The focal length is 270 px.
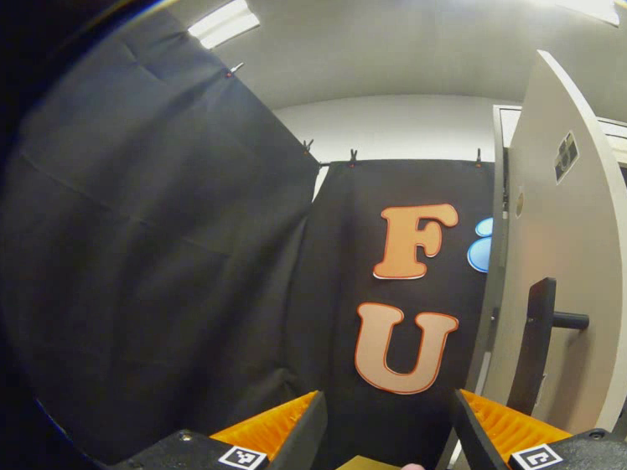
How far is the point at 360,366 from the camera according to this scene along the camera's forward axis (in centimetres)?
77.8

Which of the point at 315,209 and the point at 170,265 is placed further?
the point at 315,209

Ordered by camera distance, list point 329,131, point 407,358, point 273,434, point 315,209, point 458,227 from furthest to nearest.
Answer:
1. point 329,131
2. point 315,209
3. point 458,227
4. point 407,358
5. point 273,434

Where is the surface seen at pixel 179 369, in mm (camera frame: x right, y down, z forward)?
(-385, 365, 563)

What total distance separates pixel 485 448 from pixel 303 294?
2.978 feet

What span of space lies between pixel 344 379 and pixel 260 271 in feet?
1.64

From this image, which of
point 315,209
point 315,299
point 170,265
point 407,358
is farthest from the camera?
point 315,209

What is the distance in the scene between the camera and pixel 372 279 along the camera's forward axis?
34.90 inches

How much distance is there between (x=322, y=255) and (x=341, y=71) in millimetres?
1733

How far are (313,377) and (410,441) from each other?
0.43m

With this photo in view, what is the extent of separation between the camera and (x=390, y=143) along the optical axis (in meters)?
1.59

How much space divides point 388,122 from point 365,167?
812 millimetres

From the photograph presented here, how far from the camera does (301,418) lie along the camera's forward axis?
104mm

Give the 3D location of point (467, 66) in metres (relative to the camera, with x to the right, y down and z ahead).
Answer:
(0.873, -1.345, 1.247)

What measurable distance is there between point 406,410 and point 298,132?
220.2cm

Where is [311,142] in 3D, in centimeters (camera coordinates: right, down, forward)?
(-3.4, -49.4, 121.6)

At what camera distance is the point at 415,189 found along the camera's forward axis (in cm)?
95.3

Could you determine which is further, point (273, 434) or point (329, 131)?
point (329, 131)

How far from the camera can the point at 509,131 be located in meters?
0.38

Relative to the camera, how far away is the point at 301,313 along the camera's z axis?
3.000 ft

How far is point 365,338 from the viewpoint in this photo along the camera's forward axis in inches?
31.69

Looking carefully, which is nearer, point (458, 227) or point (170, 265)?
point (170, 265)

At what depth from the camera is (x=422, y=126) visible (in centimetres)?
151.9
